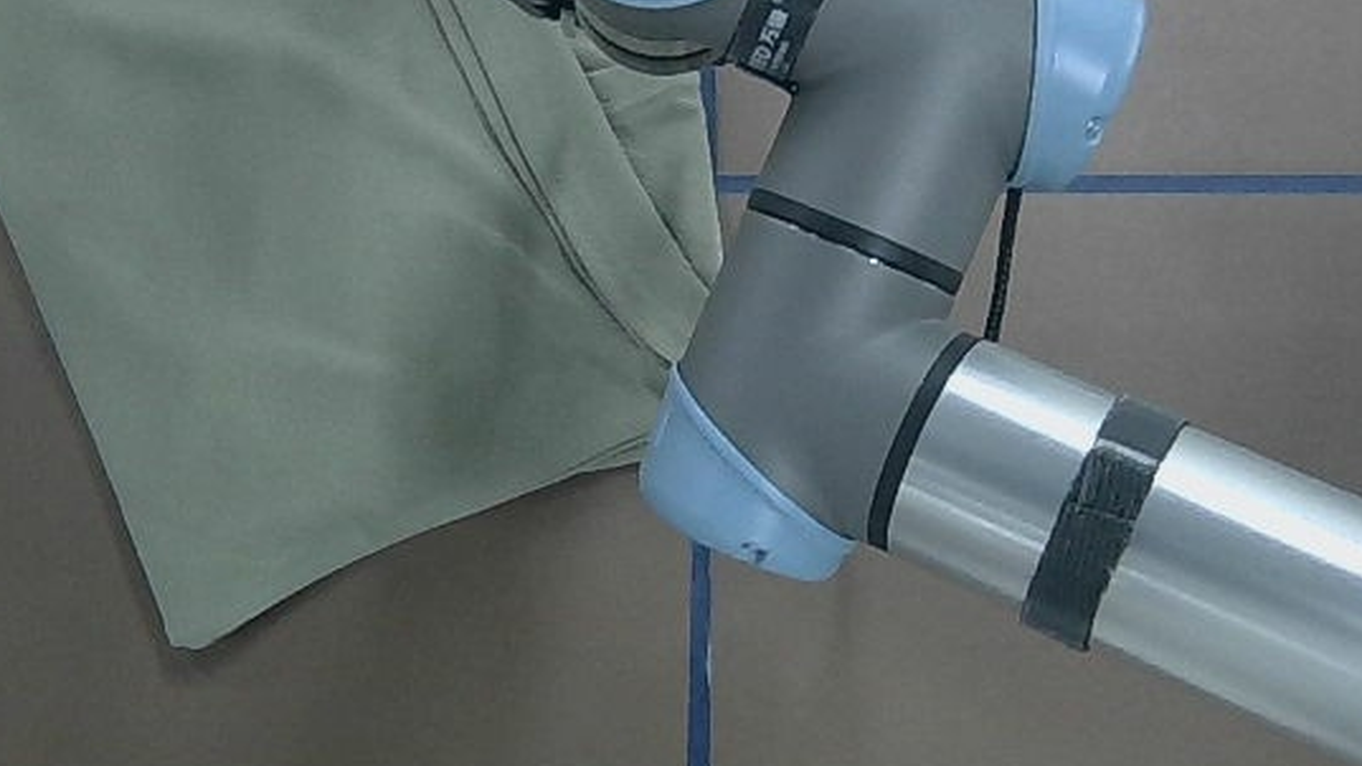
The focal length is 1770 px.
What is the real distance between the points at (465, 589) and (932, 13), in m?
0.397
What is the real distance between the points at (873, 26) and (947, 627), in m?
0.357
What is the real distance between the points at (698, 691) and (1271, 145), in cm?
40.4
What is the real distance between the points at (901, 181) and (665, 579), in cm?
32.9
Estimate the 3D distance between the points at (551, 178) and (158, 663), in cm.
29.8
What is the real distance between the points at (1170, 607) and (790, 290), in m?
0.149
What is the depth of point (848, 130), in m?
0.548
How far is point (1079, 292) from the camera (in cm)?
88.4
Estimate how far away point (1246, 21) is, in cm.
93.5
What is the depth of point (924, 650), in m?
0.818
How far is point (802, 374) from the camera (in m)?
0.549
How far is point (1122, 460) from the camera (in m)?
0.524
